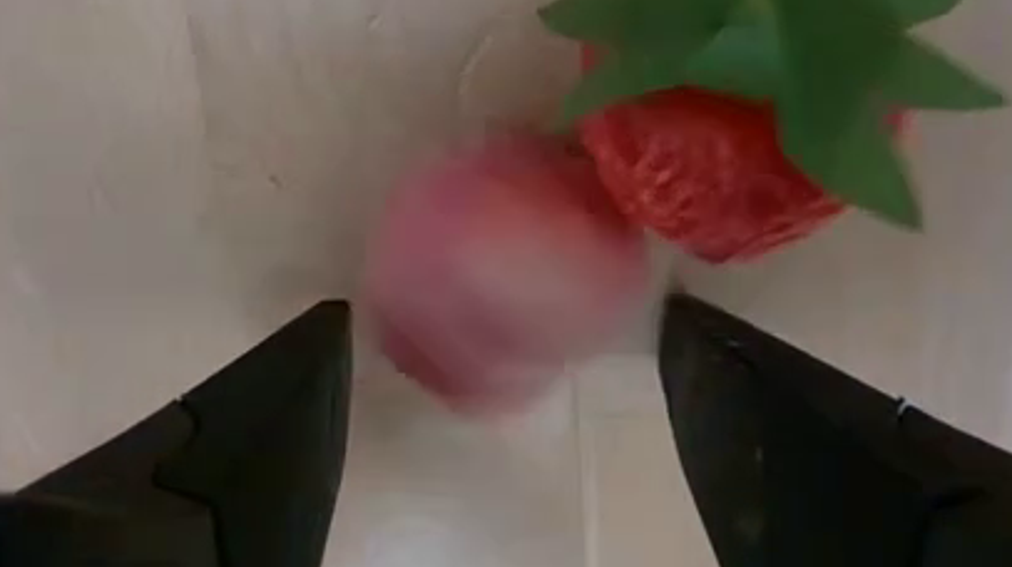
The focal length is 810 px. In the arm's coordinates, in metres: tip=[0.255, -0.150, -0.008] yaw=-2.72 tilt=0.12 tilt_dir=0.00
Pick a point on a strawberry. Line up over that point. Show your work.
Strawberry: at (722, 133)
Spot straight below the gripper: (487, 332)
Offset right in the image ≈ 0.021 m
Offset up in the image ≈ 0.033 m
Image right, in the arm's axes = (cos(yaw), sin(yaw)) = (cos(-2.72), sin(-2.72)) = (-0.912, -0.409)
Image up, in the arm's axes = (-sin(yaw), cos(yaw)) = (0.409, -0.912)
Move = offset right × image right + offset up × image up = 0.021 × (-0.912, -0.409) + 0.033 × (0.409, -0.912) = (-0.006, -0.039) m
New position = tip + move = (0.255, -0.150) + (-0.006, -0.039) = (0.249, -0.189) m
Distance to move = √((-0.006)² + (-0.039)²) = 0.039 m
Lined up already (within 0.02 m)? 0.039 ≥ 0.02, so no
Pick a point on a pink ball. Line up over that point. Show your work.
Pink ball: at (498, 274)
Spot straight below the gripper: (487, 332)
Offset right in the image ≈ 0.001 m
Offset up in the image ≈ 0.015 m
Image right, in the arm's axes = (cos(yaw), sin(yaw)) = (cos(-2.72), sin(-2.72)) = (-0.912, -0.409)
Image up, in the arm's axes = (-sin(yaw), cos(yaw)) = (0.409, -0.912)
Move = offset right × image right + offset up × image up = 0.001 × (-0.912, -0.409) + 0.015 × (0.409, -0.912) = (0.005, -0.014) m
New position = tip + move = (0.255, -0.150) + (0.005, -0.014) = (0.260, -0.164) m
Distance to move = √(0.005² + (-0.014)²) = 0.015 m
Lined up already (within 0.02 m)? 0.015 < 0.02, so yes
